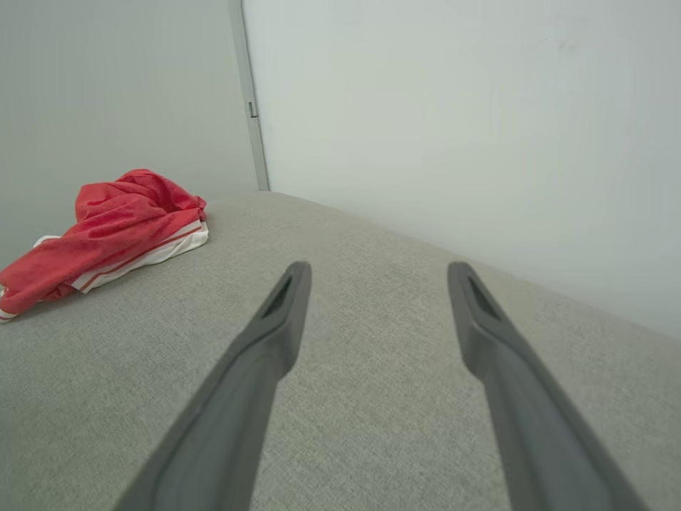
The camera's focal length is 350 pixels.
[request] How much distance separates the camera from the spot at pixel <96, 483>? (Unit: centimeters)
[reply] 22.7 cm
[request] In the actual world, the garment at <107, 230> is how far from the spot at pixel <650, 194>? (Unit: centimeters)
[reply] 63.2 cm
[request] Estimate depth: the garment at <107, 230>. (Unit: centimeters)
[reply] 37.4 cm
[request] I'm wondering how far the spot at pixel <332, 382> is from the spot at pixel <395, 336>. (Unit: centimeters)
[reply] 7.3 cm
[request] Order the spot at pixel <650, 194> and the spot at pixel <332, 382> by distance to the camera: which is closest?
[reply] The spot at pixel <332, 382>
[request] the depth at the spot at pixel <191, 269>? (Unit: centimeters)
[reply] 41.5 cm
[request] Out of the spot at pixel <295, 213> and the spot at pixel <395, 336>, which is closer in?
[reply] The spot at pixel <395, 336>
